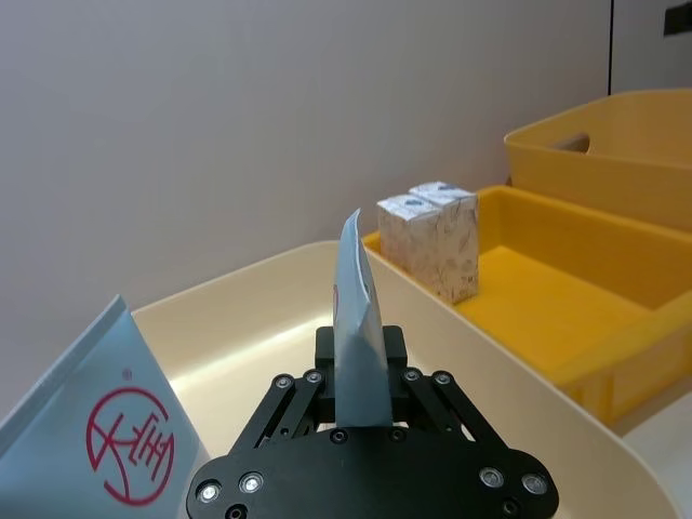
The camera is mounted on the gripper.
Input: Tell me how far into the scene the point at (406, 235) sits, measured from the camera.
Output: Approx. 34.9 cm
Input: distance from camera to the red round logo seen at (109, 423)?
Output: Approx. 13.3 cm
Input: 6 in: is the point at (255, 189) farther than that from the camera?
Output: Yes
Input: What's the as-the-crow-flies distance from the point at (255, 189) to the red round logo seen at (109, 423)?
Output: Approx. 26.9 cm
